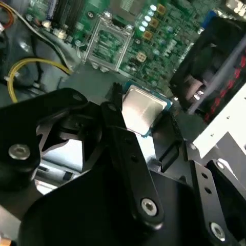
> So which is further, the socket @ [110, 43] or the cpu @ [141, 108]? Answer in a sentence.
From the camera's viewpoint, the farther of the socket @ [110, 43] and the cpu @ [141, 108] is the socket.
> Depth estimate for the spot at pixel [67, 136], please. Give it in cm. Answer in a sentence.
The scene depth at the spot at pixel [67, 136] is 10.5 cm.
> Does the spot at pixel [143, 158] appear closer to the camera than the spot at pixel [238, 37] in this picture? Write 1 for yes and 0 for no.
1
> The spot at pixel [173, 116] is how far from the camera (cm)? Answer in a sentence.
The spot at pixel [173, 116] appears at a camera distance of 14.7 cm.
